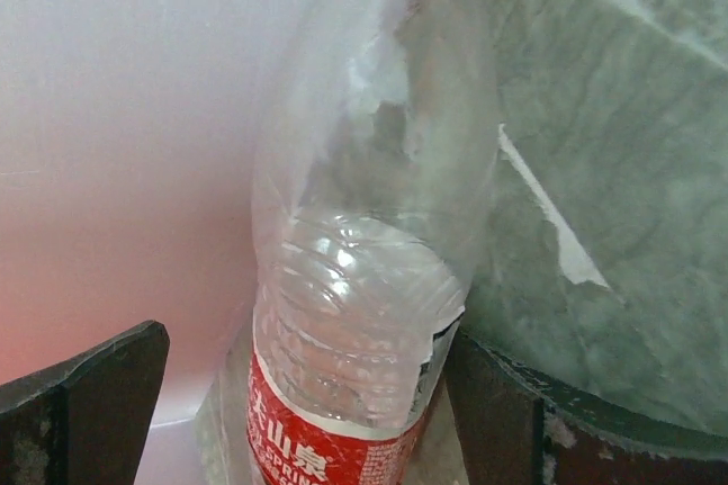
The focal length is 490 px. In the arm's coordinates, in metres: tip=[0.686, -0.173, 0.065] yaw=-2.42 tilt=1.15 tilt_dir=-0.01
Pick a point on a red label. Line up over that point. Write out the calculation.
Red label: pixel (333, 473)
Where the gripper would land: (304, 330)
Error right in the image ~ 0.016 m
Error up in the image ~ -0.041 m
Image right, in the arm's axes = (cos(yaw), sin(yaw)) = (cos(-2.42), sin(-2.42)) = (-0.751, -0.661)
Image up, in the arm's axes = (-sin(yaw), cos(yaw)) = (0.661, -0.751)
Move = error right * image right + error up * image up = 0.016 * (-0.751, -0.661) + (-0.041) * (0.661, -0.751) = (-0.039, 0.020) m
New position = tip + move = (0.686, -0.173) + (-0.039, 0.020) = (0.647, -0.153) m
Length of the move = sqrt((-0.039)**2 + 0.020**2) = 0.044 m
Lined up already (within 0.02 m)? 0.044 >= 0.02, so no
